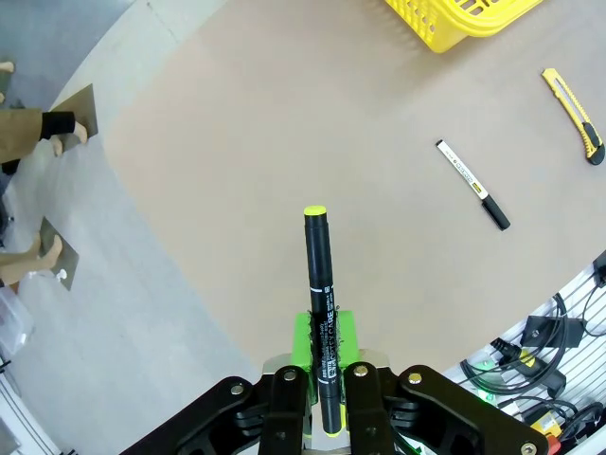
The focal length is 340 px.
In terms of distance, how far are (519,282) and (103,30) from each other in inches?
78.04

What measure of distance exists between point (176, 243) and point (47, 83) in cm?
187.2

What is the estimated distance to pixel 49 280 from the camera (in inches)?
67.72

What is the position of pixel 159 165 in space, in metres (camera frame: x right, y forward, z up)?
(-0.204, 0.459, 0.094)

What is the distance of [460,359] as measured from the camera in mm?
426

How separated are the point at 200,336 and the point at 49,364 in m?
1.516

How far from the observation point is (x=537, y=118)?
34.6cm

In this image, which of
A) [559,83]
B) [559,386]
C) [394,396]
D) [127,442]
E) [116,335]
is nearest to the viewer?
[394,396]

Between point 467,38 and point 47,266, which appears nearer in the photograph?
point 467,38

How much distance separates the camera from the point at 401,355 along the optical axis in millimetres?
442

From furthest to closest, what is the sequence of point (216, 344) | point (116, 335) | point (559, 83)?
point (116, 335) > point (216, 344) > point (559, 83)

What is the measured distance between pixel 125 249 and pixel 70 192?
0.484 metres

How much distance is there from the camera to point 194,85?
425 millimetres

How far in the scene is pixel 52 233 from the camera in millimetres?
1638

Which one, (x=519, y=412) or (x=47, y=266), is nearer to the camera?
(x=519, y=412)

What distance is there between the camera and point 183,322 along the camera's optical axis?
1.546 m

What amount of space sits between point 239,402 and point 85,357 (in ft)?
7.524

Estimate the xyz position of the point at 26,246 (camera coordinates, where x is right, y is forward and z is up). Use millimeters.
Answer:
(-1797, 1724, -104)

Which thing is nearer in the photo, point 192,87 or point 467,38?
point 467,38

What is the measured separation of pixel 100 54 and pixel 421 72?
5.614 feet

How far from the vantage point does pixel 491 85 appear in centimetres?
35.1

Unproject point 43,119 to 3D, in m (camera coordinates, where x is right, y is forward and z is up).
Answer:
(-1.210, 1.222, 0.520)

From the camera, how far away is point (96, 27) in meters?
1.366
